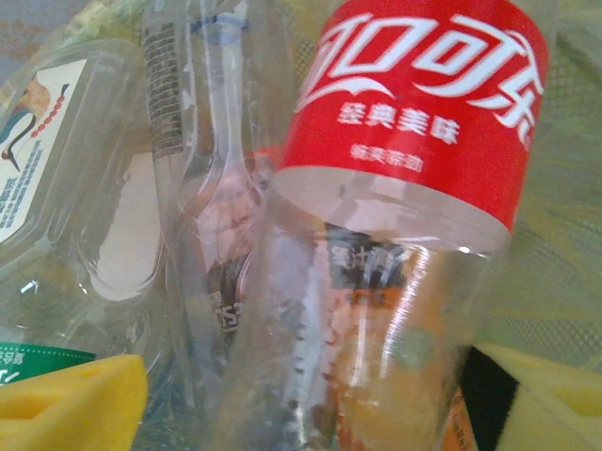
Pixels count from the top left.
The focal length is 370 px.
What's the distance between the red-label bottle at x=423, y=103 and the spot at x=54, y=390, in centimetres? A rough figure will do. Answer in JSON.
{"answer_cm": 10}
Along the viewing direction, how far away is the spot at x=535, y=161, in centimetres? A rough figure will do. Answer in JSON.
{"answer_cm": 15}
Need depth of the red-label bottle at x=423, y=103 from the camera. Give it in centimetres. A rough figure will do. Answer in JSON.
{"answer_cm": 8}
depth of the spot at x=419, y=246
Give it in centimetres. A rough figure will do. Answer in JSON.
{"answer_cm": 8}
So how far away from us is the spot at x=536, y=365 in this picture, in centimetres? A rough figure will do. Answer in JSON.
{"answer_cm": 8}
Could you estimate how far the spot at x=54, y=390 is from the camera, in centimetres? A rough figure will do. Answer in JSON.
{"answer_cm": 7}
